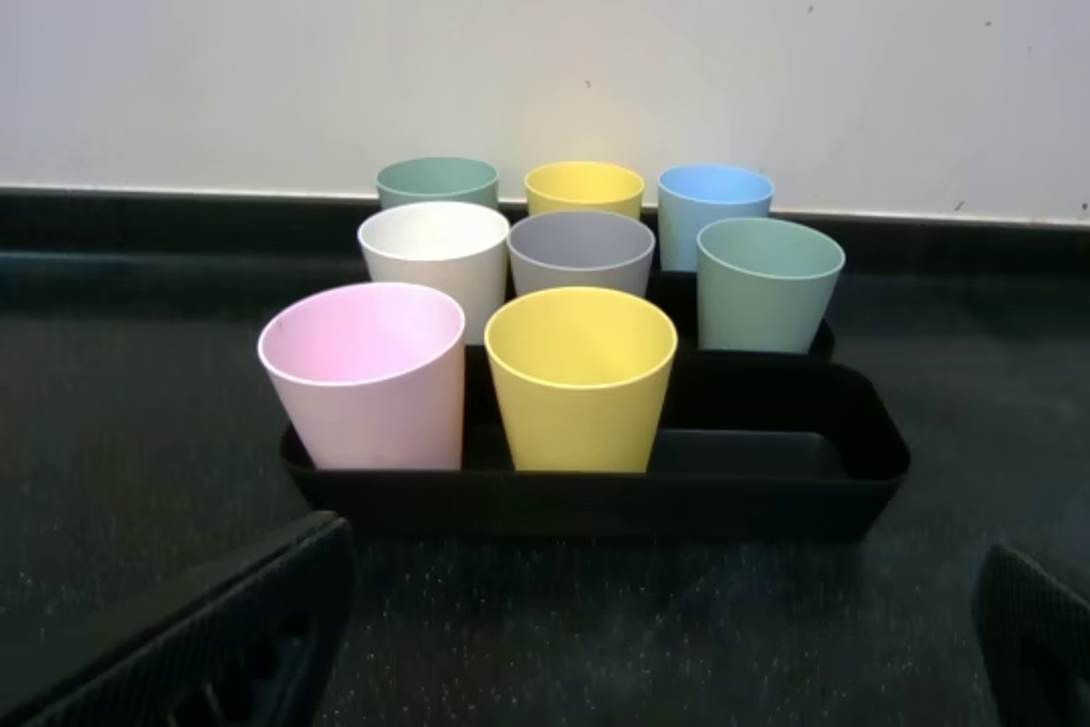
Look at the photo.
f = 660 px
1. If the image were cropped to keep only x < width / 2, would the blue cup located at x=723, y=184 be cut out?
Yes.
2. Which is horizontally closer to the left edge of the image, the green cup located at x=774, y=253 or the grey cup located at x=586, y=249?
The grey cup.
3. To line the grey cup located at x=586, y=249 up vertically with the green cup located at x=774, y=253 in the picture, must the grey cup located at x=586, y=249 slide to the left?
No.
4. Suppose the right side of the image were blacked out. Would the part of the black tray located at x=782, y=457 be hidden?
Yes.
